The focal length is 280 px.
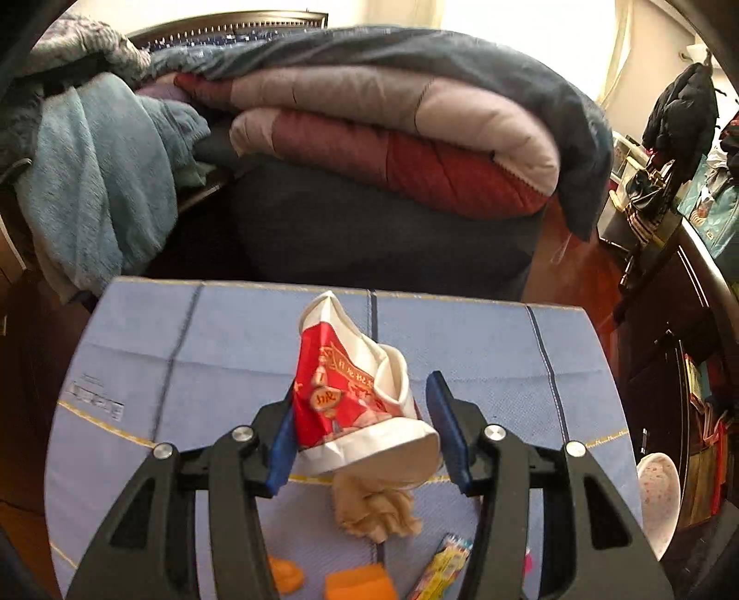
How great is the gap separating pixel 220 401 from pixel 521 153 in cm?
35.7

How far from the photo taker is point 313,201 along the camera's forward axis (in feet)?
1.45

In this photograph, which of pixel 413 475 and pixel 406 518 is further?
pixel 406 518

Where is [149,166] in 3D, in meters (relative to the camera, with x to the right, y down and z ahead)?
(-0.355, -0.226, 0.311)

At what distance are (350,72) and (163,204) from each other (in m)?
0.36

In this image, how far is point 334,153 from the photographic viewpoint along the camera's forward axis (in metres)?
0.36

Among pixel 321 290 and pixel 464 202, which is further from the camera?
pixel 464 202

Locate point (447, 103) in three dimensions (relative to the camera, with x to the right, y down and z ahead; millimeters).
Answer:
(87, -229, 249)

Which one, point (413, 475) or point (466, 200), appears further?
point (466, 200)

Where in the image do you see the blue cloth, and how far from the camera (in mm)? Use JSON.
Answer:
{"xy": [185, 360], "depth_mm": 193}

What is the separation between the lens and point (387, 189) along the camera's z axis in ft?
1.19

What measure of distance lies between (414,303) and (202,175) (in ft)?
1.69

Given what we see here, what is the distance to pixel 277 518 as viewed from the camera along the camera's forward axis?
0.445 feet

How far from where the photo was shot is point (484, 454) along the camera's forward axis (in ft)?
0.23

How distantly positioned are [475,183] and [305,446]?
310mm

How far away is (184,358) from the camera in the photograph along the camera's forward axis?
19.4cm

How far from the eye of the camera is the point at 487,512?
4.7 cm

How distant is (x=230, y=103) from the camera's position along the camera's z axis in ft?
1.37
